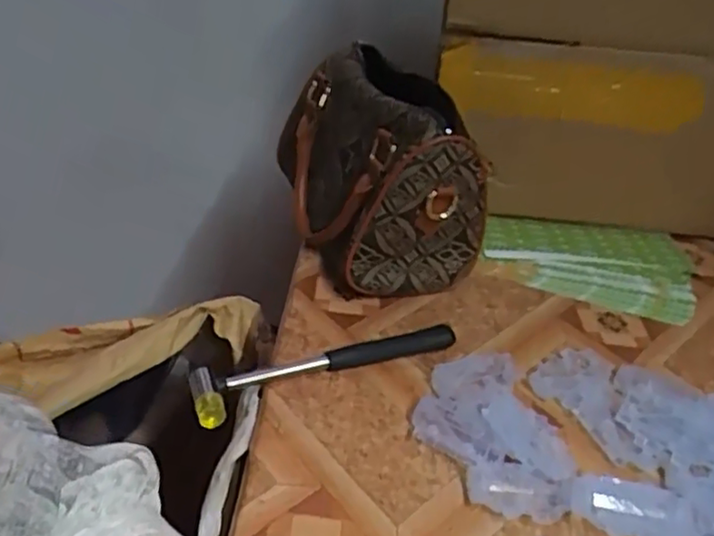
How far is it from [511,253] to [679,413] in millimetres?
254

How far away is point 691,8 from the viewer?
2.832ft

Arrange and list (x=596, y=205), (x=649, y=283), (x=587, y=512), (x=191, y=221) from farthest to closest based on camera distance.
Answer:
1. (x=191, y=221)
2. (x=596, y=205)
3. (x=649, y=283)
4. (x=587, y=512)

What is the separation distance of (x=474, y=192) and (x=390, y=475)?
25.2cm

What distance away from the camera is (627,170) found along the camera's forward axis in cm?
73.6

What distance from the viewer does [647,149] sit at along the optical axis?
0.71m

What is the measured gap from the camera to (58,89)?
4.149 ft

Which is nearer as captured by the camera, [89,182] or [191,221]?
[191,221]

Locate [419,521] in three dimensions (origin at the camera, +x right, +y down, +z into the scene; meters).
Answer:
(0.038, 0.156, 0.407)

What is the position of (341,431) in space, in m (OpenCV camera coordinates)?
(-0.011, 0.115, 0.462)

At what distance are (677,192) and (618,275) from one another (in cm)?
17.3

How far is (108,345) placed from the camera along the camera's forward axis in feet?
2.28

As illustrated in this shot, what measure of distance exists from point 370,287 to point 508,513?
236 mm

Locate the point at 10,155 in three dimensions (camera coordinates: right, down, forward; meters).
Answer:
(-0.732, -0.237, 1.397)

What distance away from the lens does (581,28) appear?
2.825 feet

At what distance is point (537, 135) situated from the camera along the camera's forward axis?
2.250ft

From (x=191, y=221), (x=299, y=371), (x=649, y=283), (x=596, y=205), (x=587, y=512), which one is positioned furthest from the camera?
(x=191, y=221)

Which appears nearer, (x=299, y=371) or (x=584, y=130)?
(x=299, y=371)

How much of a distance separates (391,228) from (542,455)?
0.22 meters

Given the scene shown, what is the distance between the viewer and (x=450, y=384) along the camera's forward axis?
0.51 meters

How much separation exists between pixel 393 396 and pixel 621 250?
34.2 cm

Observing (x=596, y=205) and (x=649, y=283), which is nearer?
(x=649, y=283)

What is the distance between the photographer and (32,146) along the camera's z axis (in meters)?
1.38
